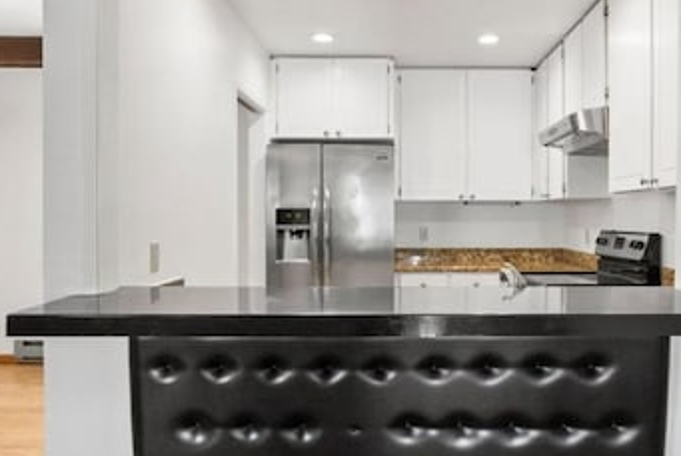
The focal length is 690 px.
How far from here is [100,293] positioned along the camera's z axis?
211 centimetres

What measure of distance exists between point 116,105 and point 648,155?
2026 millimetres

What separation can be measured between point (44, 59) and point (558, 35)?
315 cm

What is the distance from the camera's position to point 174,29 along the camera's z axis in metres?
2.83

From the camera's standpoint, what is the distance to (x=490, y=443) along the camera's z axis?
6.22ft

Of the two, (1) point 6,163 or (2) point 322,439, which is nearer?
(2) point 322,439

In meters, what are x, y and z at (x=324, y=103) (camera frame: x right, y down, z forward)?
(-0.10, -0.91, 5.01)

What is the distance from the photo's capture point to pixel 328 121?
500cm

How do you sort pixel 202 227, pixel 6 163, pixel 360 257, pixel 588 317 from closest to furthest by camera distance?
pixel 588 317
pixel 202 227
pixel 360 257
pixel 6 163

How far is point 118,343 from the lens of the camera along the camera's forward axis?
2104mm

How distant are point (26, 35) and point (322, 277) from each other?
2941mm

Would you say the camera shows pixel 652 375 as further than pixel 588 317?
Yes

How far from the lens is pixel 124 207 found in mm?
2291

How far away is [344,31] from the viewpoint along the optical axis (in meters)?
4.33

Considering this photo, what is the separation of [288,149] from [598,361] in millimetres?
3483

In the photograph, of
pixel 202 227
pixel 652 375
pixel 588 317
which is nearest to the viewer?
pixel 588 317

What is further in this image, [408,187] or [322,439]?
[408,187]

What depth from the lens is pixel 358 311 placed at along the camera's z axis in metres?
1.56

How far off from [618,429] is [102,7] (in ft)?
6.28

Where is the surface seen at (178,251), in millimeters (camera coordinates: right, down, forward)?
(-656, 93, 2896)

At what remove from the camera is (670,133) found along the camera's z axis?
2.47 m

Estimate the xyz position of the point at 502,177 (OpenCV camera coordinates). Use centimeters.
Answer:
(126, -39, 519)

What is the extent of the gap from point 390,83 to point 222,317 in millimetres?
3731
